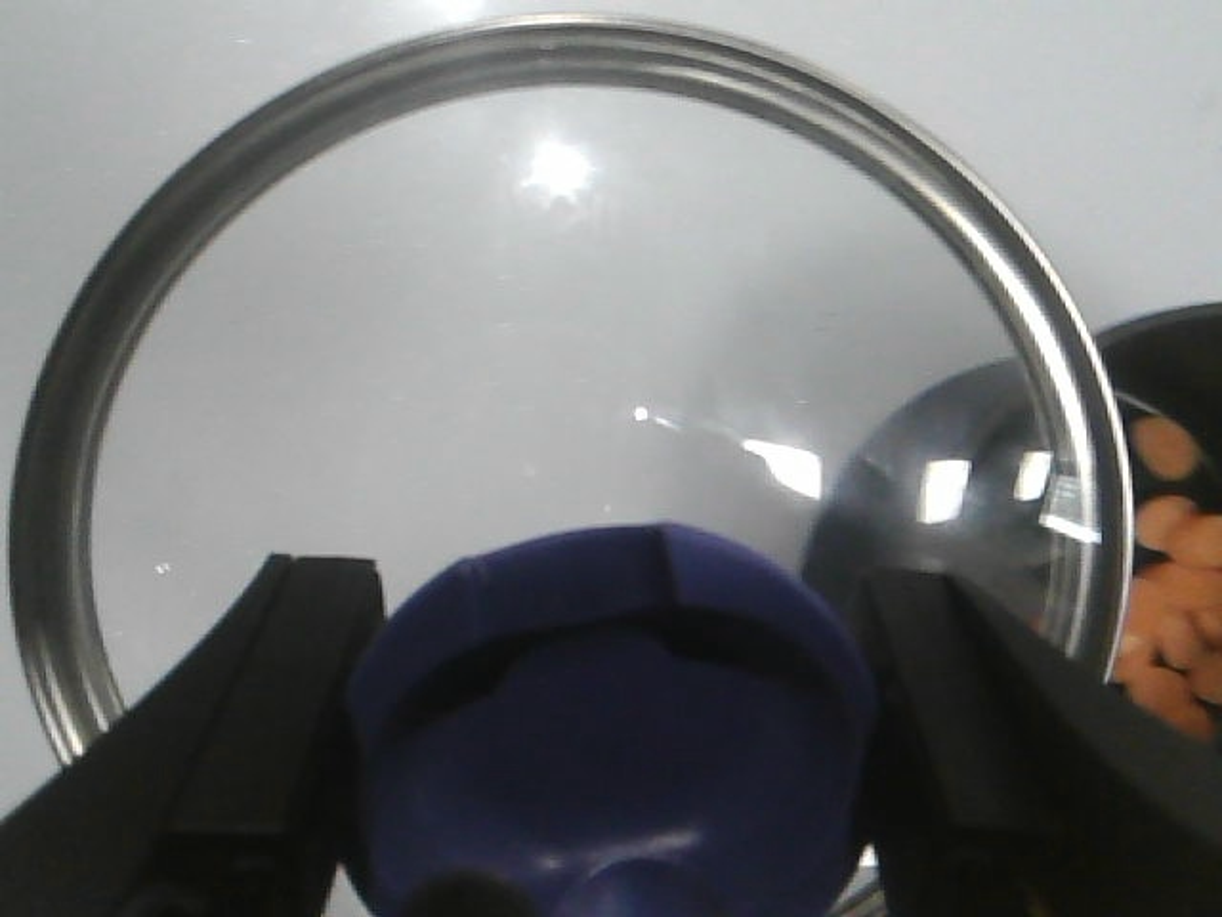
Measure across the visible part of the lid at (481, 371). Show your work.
Real size ≈ 17.5 cm
Opposite edges: (31, 411), (1078, 320)
Size in the image = sqrt((1078 - 31)^2 + (411 - 320)^2) = 1051 px
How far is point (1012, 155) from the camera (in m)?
0.300
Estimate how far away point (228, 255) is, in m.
0.279
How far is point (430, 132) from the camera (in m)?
0.286
